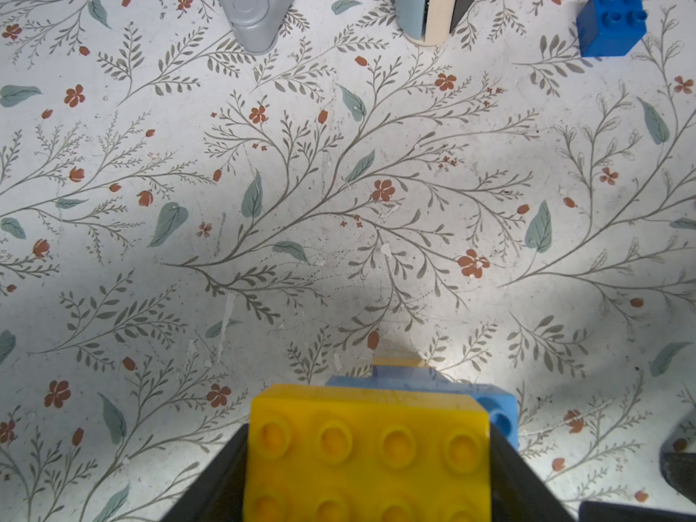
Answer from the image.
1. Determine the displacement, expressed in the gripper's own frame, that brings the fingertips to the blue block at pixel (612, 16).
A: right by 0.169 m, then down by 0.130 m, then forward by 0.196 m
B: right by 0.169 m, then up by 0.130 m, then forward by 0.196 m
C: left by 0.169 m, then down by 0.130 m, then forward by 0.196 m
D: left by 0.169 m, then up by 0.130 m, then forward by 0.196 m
B
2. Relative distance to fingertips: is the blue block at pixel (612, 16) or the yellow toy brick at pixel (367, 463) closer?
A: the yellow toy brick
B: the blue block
A
